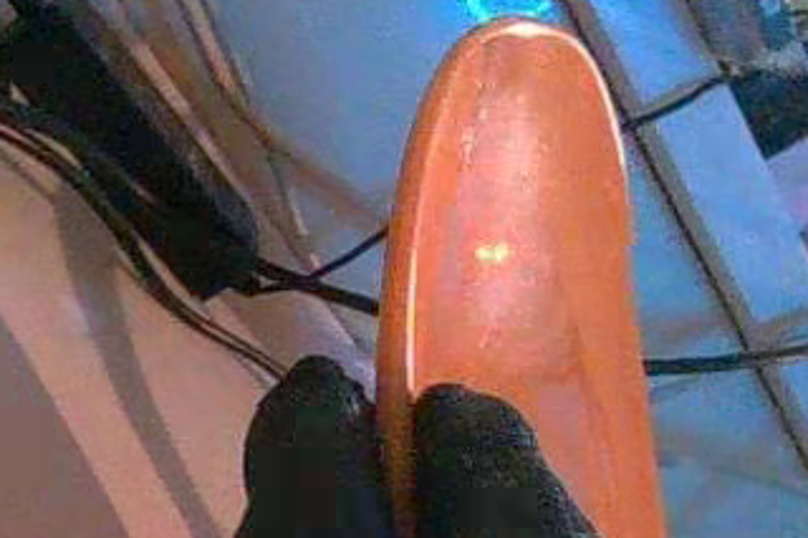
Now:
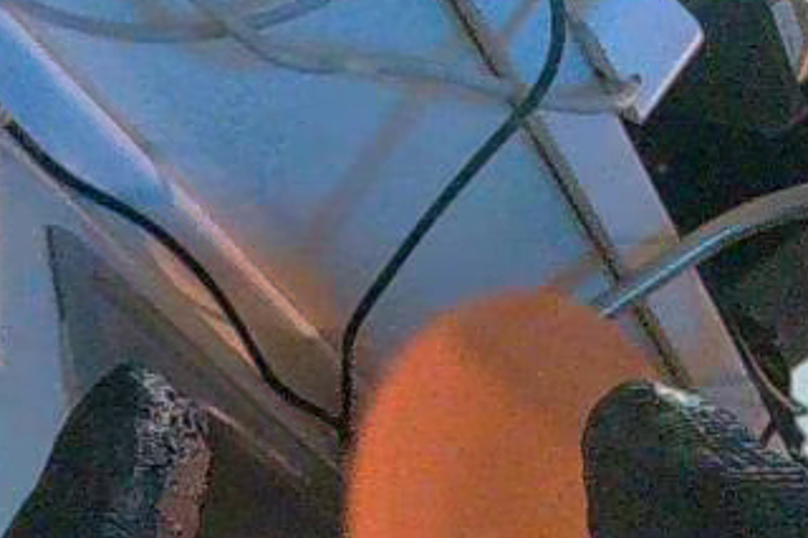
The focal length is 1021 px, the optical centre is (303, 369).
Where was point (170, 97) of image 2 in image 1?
hidden
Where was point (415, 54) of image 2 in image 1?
[732, 444]
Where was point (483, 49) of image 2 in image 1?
[802, 448]
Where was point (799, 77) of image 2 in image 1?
out of view
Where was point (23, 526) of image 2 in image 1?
on the gripper
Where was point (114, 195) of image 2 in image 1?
hidden
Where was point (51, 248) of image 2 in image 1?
out of view
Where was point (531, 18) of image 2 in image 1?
out of view
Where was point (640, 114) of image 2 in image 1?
out of view
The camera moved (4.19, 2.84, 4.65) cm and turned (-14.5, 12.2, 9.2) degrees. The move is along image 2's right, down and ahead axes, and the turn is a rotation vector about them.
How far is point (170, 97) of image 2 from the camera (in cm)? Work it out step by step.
Match in image 1: hidden, so can't triangulate
Depth: about 45.7 cm
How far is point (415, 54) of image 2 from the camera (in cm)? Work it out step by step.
Match in image 1: (732, 444)
Lens distortion: small
With the camera's turn undone = (732, 444) rotated by (14.5, -12.2, -9.2) degrees = (486, 137)
Disparity in y = 137 - 54 = 83 px
Pixels from centre = 137 - 369 = -232 px
Depth = (focal length * move down - pixels from centre * move ahead) / disparity = (1021 * 2.84 - (-232) * 4.65) / 83 = (2899.64 - (-1078.8)) / 83 = 3978.44 / 83 = 47.9 cm
